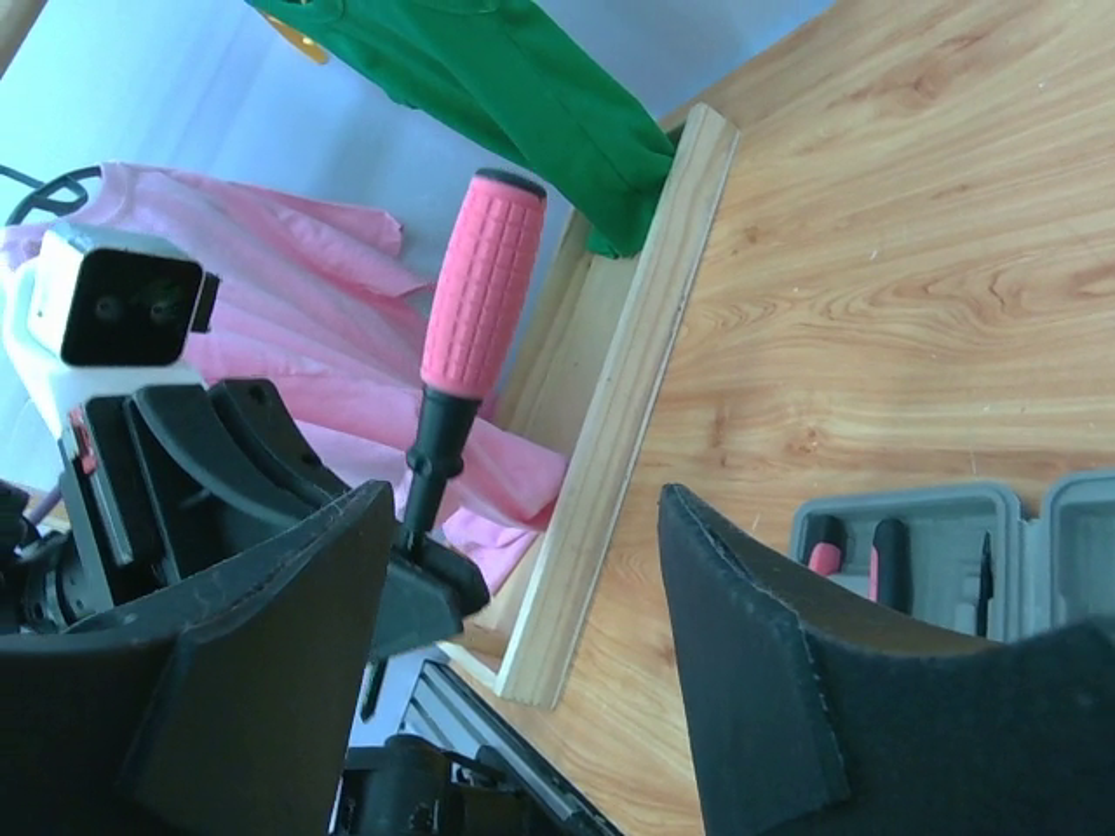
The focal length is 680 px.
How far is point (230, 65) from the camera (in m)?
0.698
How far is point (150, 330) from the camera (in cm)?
22.9
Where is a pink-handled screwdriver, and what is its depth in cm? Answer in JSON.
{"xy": [497, 234], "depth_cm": 16.1}
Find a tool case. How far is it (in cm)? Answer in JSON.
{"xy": [1054, 556], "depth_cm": 27.1}
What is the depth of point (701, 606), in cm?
11.2
